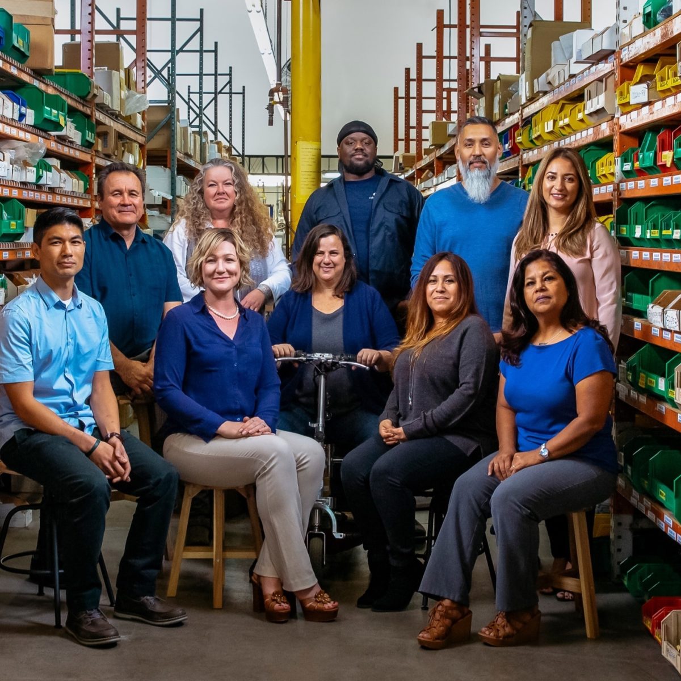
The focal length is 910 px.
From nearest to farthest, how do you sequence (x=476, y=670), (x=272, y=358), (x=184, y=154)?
1. (x=476, y=670)
2. (x=272, y=358)
3. (x=184, y=154)

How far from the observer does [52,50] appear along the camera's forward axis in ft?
19.5

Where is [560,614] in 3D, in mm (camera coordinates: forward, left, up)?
(3742, -911, -1131)

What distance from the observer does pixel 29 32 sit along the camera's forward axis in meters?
5.75

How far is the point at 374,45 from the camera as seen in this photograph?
1923 centimetres

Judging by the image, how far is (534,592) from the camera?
11.1 feet

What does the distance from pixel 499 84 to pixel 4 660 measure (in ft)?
18.6

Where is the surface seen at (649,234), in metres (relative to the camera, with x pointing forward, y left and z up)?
(3.87, -1.32, 0.45)

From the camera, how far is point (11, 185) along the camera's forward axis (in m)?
5.33

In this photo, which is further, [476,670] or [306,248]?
[306,248]

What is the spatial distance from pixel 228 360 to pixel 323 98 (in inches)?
635

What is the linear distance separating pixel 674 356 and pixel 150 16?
52.7 feet

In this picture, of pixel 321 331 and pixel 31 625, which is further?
pixel 321 331

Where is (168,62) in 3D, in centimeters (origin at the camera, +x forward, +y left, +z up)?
(1075, 204, 330)

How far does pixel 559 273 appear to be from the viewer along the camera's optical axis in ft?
11.5

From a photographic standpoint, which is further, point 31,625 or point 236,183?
point 236,183

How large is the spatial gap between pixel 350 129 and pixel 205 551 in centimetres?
231

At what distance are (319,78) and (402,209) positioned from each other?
10.1 ft

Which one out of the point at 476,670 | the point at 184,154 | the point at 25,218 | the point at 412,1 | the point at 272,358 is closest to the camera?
the point at 476,670

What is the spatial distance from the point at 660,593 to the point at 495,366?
1143mm

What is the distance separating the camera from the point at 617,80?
427 centimetres

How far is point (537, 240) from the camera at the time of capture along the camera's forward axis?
155 inches

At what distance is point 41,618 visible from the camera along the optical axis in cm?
362
